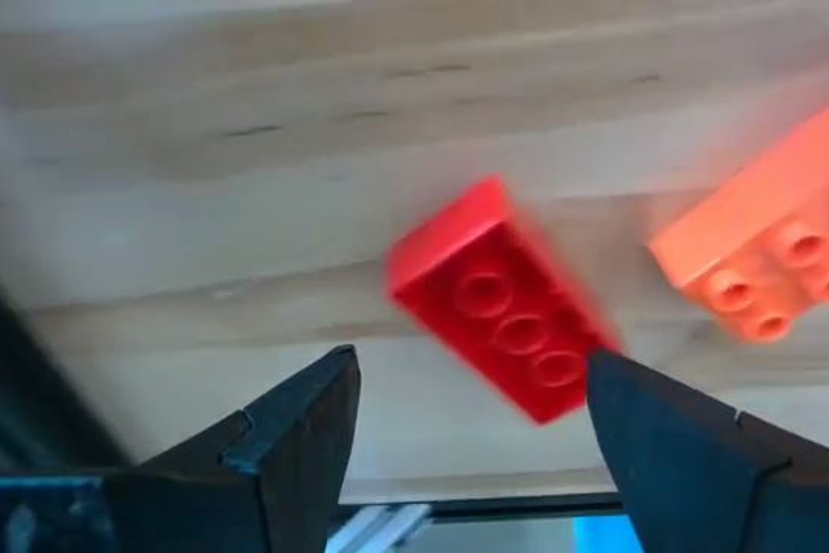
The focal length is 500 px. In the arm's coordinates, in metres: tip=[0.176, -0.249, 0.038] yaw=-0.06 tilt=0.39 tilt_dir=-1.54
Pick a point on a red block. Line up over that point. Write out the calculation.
Red block: pixel (502, 300)
Going straight down, the gripper lands at: (470, 327)
Offset right in the image ≈ 0.008 m
Offset up in the image ≈ 0.008 m
Image right, in the arm's axes = (cos(yaw), sin(yaw)) = (cos(-0.06), sin(-0.06)) = (0.998, -0.060)
Image up, in the arm's axes = (-sin(yaw), cos(yaw)) = (0.060, 0.998)
Move = offset right · image right + offset up · image up = 0.008 · (0.998, -0.060) + 0.008 · (0.060, 0.998) = (0.008, 0.008) m
Goal = tip + move = (0.176, -0.249) + (0.008, 0.008) = (0.184, -0.241) m
Length of the move = √(0.008² + 0.008²) = 0.011 m
Already lined up (within 0.02 m)? 0.011 < 0.02, so yes
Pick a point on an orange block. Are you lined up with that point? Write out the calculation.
Orange block: pixel (794, 231)
Going straight down, the gripper lands at: (470, 327)
Offset right in the image ≈ 0.067 m
Offset up in the image ≈ 0.026 m
Image right, in the arm's axes = (cos(yaw), sin(yaw)) = (cos(-0.06), sin(-0.06)) = (0.998, -0.060)
Image up, in the arm's axes = (-sin(yaw), cos(yaw)) = (0.060, 0.998)
Move = offset right · image right + offset up · image up = 0.067 · (0.998, -0.060) + 0.026 · (0.060, 0.998) = (0.068, 0.022) m
Goal = tip + move = (0.176, -0.249) + (0.068, 0.022) = (0.244, -0.227) m
Length of the move = √(0.068² + 0.022²) = 0.071 m
Lined up (within 0.02 m)? 0.071 ≥ 0.02, so no
